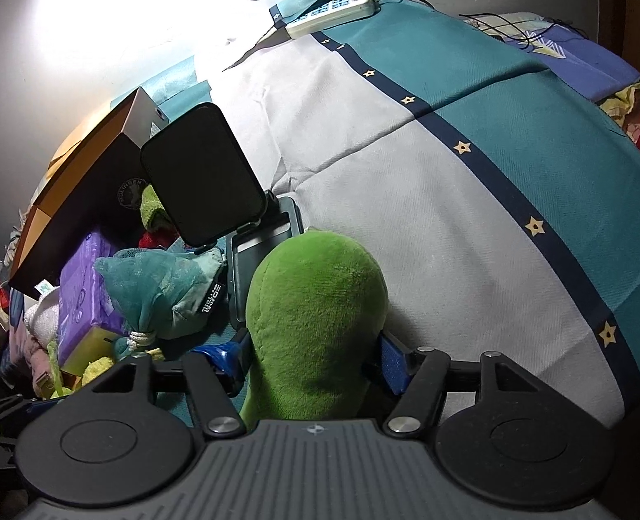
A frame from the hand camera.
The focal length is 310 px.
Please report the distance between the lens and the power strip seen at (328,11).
about 16.4 inches
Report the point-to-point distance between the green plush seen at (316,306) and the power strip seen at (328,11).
about 21.7 inches
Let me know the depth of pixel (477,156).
about 8.4 inches
